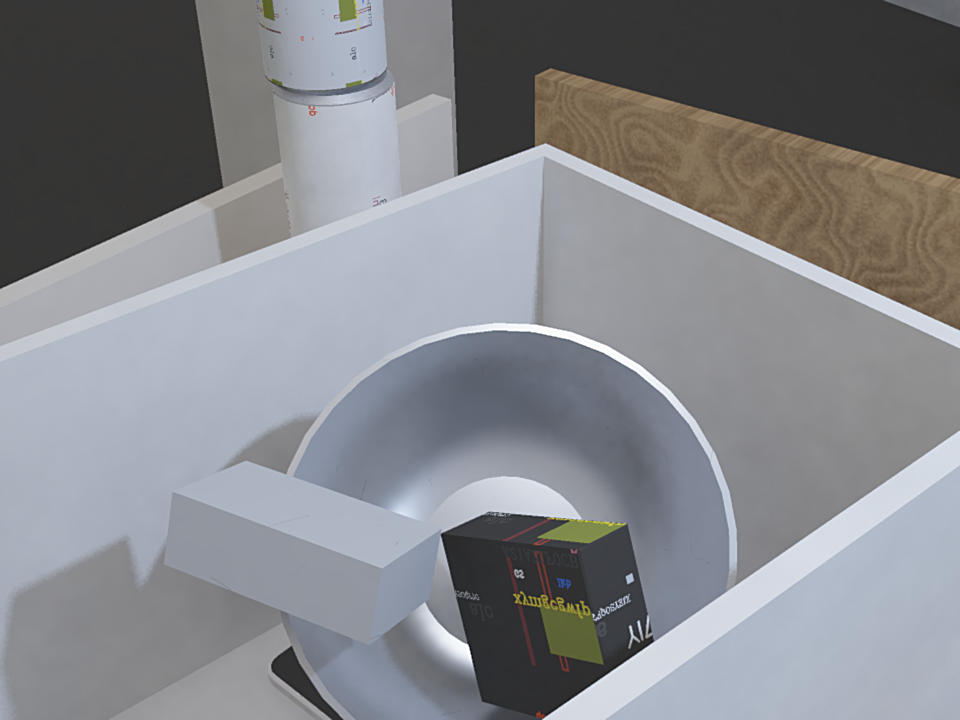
What depth does the camera see the box near 545,605 at in cm?
47.0 centimeters
What is the distance between the camera and point 665,377 in cm?
64.6 centimeters
Order point 914,66 and the can near 337,153 by distance to the camera: which is closest?
the can near 337,153
Depth of the block near 303,549 from the viewer in cm?
45.1 centimeters
Can you tell how far point 84,323 is from the camera in cm?
52.7 centimeters
what is distance of point 463,702 to the camera
Answer in cm.
52.6 centimeters
Report the depth value at point 209,703. Answer in cm.
63.2 centimeters
Length of the straight line joining the can near 337,153 and the box near 545,605 in cm?
37.0 centimeters
